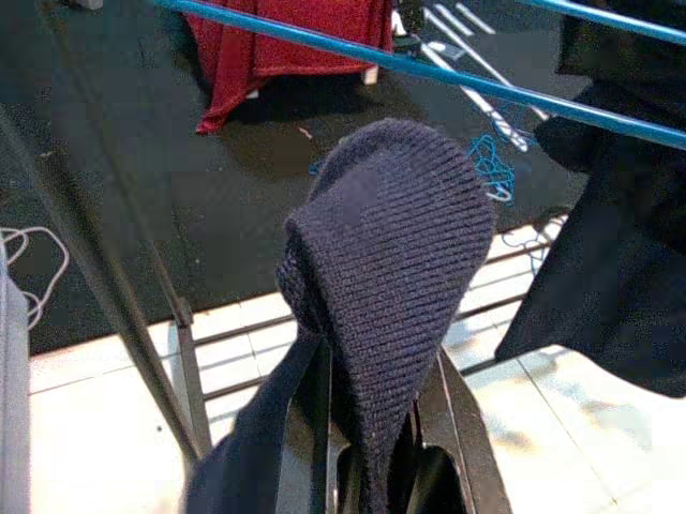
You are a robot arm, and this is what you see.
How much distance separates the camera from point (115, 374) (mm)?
about 872 millimeters

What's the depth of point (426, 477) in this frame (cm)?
about 6.6 centimeters

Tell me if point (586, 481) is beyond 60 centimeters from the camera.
yep

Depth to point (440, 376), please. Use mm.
about 79 millimeters

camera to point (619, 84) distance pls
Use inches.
about 15.9 inches

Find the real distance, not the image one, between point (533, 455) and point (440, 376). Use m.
about 0.953 meters

